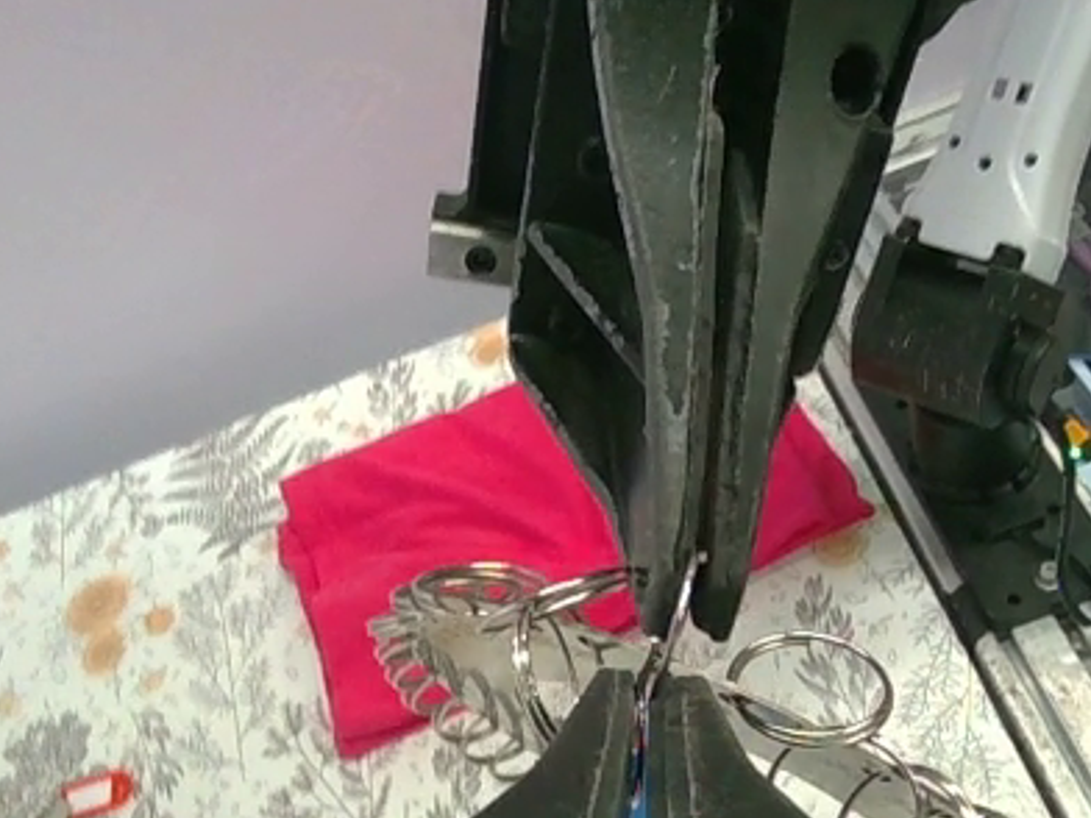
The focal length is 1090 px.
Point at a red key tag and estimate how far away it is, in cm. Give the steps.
Pixel: (104, 791)
Opposite edges: (66, 805), (135, 782)
Apparent size = √((135 - 66)² + (805 - 782)²) = 73 px
Physical size ≈ 4.2 cm
Depth = focal length · physical size / apparent size = 1090 · 4.2 / 73 = 62.7 cm
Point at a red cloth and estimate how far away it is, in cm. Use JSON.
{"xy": [474, 485], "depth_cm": 63.7}
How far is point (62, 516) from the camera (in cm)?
75.0
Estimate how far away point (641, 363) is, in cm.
16.0
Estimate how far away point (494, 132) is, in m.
0.19
